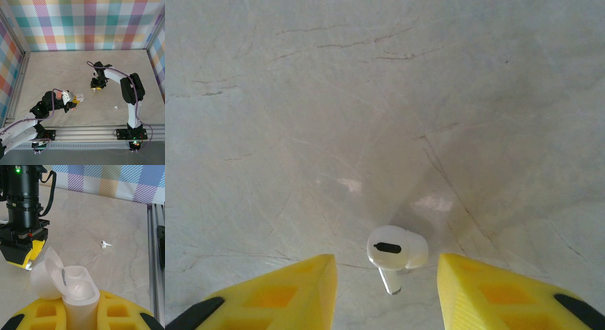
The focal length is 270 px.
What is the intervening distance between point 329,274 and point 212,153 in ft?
0.246

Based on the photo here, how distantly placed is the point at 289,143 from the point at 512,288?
8.5 cm

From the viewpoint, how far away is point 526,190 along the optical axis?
0.267 feet

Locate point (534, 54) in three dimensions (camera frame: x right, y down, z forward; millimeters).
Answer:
(38, -28, 66)

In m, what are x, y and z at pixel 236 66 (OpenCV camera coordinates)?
(-0.050, -0.034, 0.093)

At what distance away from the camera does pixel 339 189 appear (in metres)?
0.103

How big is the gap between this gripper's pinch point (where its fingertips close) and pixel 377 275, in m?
0.027

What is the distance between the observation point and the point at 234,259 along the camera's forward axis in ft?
0.476

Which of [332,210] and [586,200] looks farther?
[332,210]

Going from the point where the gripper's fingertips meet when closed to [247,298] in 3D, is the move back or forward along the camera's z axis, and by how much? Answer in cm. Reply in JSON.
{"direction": "back", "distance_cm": 2.8}

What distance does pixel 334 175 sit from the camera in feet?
0.330

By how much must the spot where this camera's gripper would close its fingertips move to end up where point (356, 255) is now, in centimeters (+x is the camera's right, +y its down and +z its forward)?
(-1.2, 0.3, 2.2)

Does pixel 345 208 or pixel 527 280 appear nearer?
pixel 527 280

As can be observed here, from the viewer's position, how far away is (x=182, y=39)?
9.5 cm

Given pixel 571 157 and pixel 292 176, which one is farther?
pixel 292 176

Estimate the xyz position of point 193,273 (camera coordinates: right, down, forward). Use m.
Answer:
(-0.117, 0.066, 0.165)

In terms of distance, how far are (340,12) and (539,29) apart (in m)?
0.052

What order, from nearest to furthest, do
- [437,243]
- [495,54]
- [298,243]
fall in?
[495,54], [437,243], [298,243]

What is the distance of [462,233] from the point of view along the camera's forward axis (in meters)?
0.095

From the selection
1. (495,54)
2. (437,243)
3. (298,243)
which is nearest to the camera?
(495,54)

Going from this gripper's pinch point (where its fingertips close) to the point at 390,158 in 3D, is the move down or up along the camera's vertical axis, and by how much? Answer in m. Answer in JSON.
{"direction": "up", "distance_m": 0.038}

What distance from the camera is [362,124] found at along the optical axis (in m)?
0.088

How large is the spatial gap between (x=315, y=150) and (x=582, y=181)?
0.277 ft

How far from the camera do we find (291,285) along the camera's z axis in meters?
0.070

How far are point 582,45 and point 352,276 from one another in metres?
0.115

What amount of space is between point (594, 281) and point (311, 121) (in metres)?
0.108

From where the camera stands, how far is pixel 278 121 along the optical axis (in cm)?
9.8
